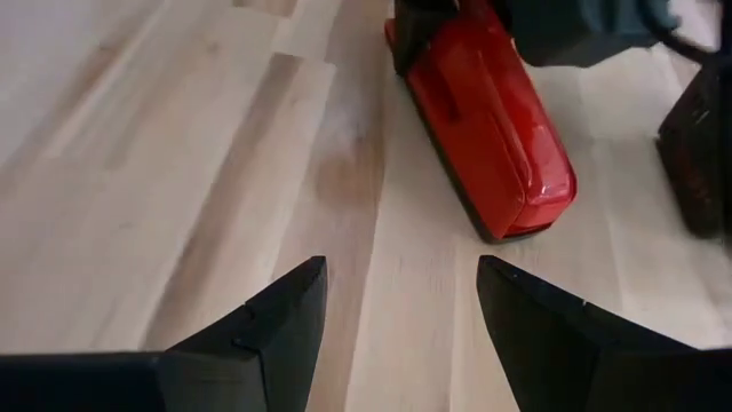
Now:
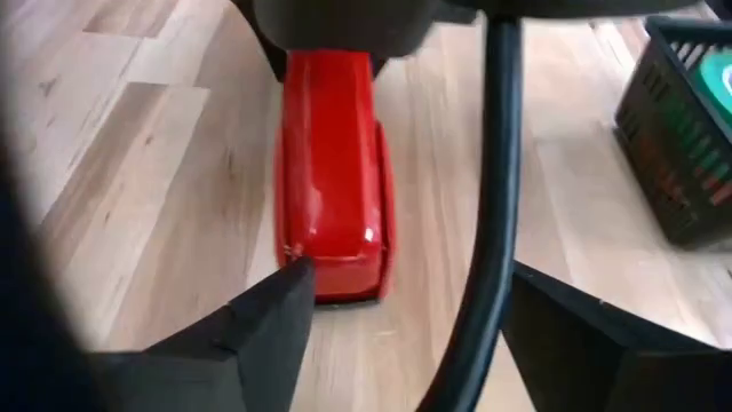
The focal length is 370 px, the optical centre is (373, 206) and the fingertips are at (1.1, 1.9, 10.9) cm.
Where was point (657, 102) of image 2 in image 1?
[695, 122]
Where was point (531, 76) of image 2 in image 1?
[587, 83]
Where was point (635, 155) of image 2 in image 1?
[669, 162]
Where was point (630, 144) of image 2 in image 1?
[666, 153]
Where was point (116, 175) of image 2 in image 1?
[272, 126]
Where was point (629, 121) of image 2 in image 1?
[669, 135]
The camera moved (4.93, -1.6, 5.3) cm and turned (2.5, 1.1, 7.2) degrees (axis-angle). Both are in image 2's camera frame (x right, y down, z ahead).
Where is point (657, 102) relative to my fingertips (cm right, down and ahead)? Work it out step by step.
Same point in image 1: (695, 122)
Lens distortion: small, but there's too little parallax to triangulate reliably
Depth ≈ 17.4 cm
Right of the camera = (x - centre x) × depth / focal length = (657 - 373) × 17.4 / 370 = 13.4 cm
Down from the camera = (y - centre y) × depth / focal length = (102 - 206) × 17.4 / 370 = -4.9 cm
From the fingertips = (right, down, depth) - fingertips = (13.4, -4.9, 17.4) - (1.1, 1.9, 10.9) = (12.3, -6.8, 6.5) cm
Would the fingertips close on that exact spot? no
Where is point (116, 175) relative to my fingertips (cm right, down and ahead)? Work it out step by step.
Same point in image 1: (272, 126)
Lens distortion: small
Corrected for the turn = (272, 126) rotated by (-2.5, -1.1, -7.2) degrees = (257, 156)
Disparity in x = 257 - 116 = 141 px
Pixels from centre = 257 - 373 = -116 px
Depth = (focal length × move right - pixels from centre × move ahead) / disparity = (370 × 4.93 - (-116) × 5.3) / 141 = (1824.1 - (-614.8)) / 141 = 2438.9 / 141 = 17.3 cm
Right of the camera ≈ -12.2 cm
Down from the camera ≈ -1.4 cm
From the fingertips = (right, down, depth) - fingertips = (-12.2, -1.4, 17.3) - (1.1, 1.9, 10.9) = (-13.3, -3.3, 6.4) cm
Would the fingertips close on that exact spot? no
